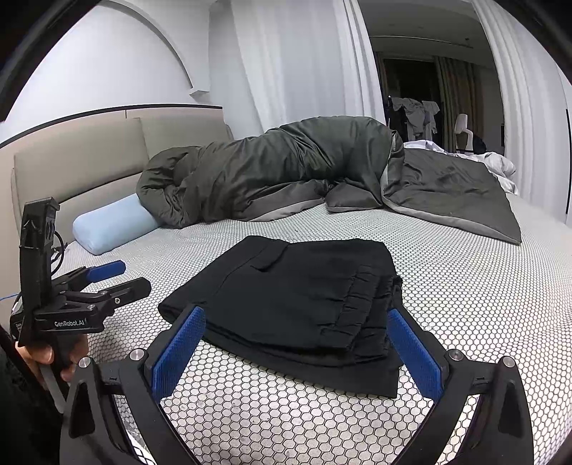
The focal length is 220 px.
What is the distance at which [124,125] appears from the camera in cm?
96.1

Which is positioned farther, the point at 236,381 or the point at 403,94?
the point at 403,94

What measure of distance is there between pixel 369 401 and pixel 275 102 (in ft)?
6.88

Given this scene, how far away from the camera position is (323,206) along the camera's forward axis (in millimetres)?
764

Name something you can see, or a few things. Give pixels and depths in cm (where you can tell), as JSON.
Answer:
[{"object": "pale blue bolster pillow", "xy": [110, 225], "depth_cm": 63.0}, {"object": "padded headboard", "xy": [72, 158]}]

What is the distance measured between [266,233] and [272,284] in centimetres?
30.8

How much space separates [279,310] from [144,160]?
57.00 inches

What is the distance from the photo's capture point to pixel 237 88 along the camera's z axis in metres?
1.68

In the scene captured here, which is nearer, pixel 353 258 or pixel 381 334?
pixel 381 334

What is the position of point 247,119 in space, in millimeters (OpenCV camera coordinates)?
(-443, -1178, 1827)

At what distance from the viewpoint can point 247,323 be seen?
0.24 m

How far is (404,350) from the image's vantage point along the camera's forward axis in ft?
0.27

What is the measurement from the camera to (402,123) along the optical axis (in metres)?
2.60

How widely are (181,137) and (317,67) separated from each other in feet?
4.24

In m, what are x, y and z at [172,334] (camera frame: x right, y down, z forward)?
(-0.053, 0.040, 0.079)

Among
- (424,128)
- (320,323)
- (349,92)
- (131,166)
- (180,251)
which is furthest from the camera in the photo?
(424,128)

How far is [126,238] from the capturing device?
0.69 metres

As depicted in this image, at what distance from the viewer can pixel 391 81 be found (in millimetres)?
2657
